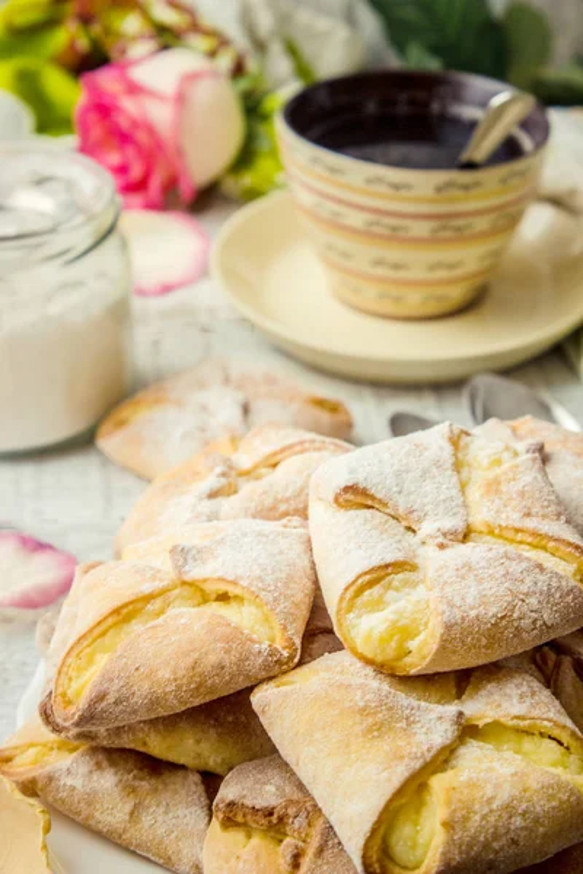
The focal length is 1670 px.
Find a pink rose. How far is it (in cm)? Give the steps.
Position in the image: (161, 126)
Edge pixels: (76, 120), (244, 130)
Span in pixels = √((244 - 76)² + (130 - 120)²) = 168 px
Real span ≈ 6.5 cm
Depth = focal length × real span / span in pixels = 1670 × 6.5 / 168 = 64.6 cm
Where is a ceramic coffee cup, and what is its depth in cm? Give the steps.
Position in the image: (405, 204)
Edge pixels: (318, 85), (484, 283)
Span in pixels = √((484 - 318)² + (283 - 85)²) = 258 px
Real span ≈ 8.6 cm
Depth = focal length × real span / span in pixels = 1670 × 8.6 / 258 = 55.7 cm
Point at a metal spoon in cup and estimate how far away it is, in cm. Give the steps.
Position in the image: (496, 127)
Edge pixels: (459, 168), (523, 92)
Span in pixels = √((523 - 459)² + (168 - 92)²) = 99 px
Real span ≈ 3.3 cm
Depth = focal length × real span / span in pixels = 1670 × 3.3 / 99 = 55.7 cm
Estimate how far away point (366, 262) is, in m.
0.56
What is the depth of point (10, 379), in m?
0.51
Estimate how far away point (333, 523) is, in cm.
38.8
